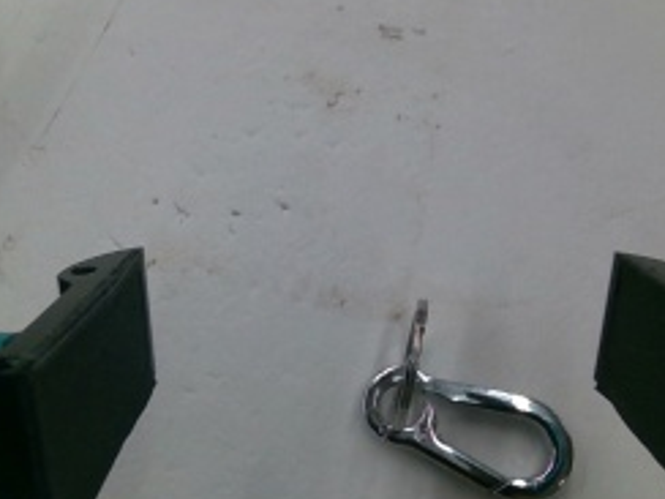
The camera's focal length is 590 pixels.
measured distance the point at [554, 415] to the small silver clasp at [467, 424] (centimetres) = 2.0
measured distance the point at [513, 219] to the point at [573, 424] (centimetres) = 5.6
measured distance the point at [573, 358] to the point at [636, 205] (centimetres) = 5.0
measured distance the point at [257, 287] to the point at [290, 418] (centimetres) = 3.7
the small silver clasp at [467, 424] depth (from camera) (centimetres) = 14.3
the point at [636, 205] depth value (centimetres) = 16.7
